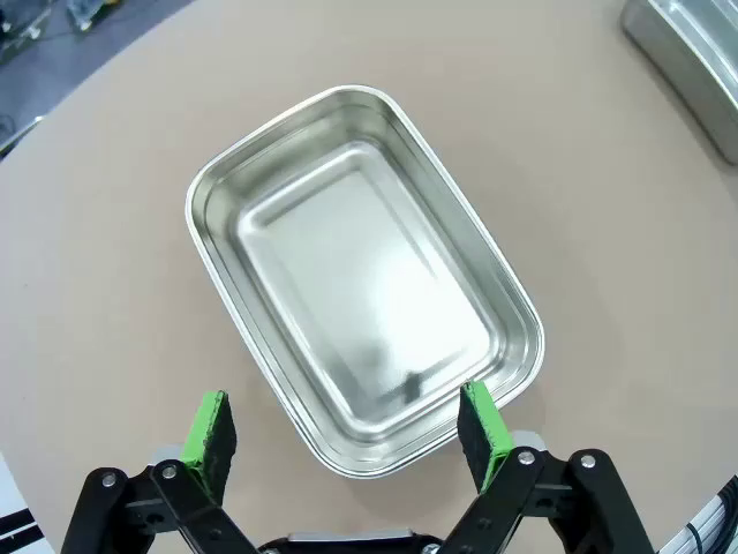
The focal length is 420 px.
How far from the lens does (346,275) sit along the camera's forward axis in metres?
0.25

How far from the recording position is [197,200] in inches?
8.41

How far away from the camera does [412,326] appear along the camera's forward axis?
0.25 metres

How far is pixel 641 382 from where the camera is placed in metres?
0.23

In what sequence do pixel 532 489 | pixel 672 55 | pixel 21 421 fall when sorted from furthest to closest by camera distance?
pixel 21 421, pixel 672 55, pixel 532 489

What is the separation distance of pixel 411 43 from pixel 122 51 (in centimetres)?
25.1

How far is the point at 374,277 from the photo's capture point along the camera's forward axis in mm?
250

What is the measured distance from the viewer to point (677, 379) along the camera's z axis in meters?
0.23

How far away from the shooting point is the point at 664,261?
0.24 metres

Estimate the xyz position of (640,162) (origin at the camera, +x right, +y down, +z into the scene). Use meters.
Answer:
(0.201, -0.089, 0.243)

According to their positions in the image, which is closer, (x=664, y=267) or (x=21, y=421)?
(x=664, y=267)

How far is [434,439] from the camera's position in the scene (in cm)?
20.5

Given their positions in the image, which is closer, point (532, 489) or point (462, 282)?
point (532, 489)

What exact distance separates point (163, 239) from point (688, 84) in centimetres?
41.4

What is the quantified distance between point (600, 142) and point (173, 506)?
30.7cm

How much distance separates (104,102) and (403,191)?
0.861 feet

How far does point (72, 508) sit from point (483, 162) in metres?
0.42

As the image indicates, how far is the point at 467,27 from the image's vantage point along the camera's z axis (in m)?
0.26

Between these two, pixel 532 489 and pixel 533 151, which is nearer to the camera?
pixel 532 489

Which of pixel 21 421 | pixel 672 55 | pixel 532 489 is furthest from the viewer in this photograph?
pixel 21 421

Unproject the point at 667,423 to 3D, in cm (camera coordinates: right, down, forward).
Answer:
(21.6, 9.6, 22.7)

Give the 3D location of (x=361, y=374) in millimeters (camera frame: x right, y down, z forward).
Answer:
(1, 53, 245)

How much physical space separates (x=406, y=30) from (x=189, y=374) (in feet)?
0.93
